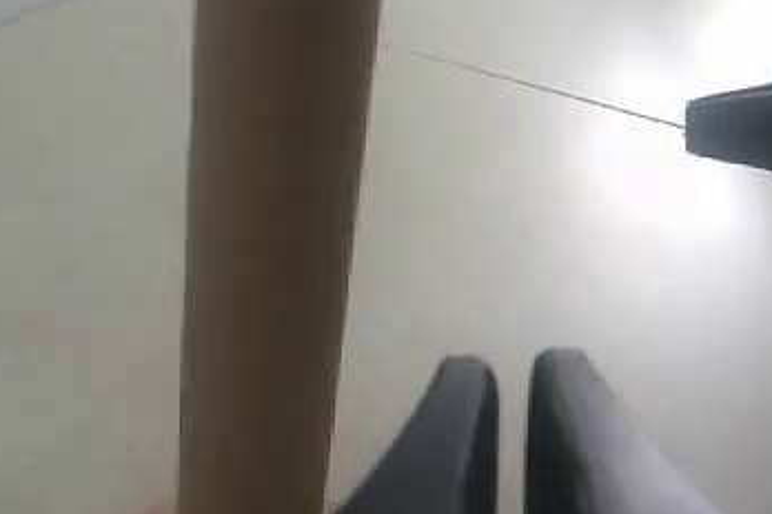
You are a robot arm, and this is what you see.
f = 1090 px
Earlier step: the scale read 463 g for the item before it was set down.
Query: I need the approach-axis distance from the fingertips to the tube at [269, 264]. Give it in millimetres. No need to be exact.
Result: Close to 175 millimetres.
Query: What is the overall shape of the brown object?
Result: Long and straight, like a post
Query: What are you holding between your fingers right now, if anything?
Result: Nothing
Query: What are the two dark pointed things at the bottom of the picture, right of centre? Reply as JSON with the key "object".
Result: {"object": "gripper fingers"}
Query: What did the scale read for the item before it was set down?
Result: The scale read 463 g.
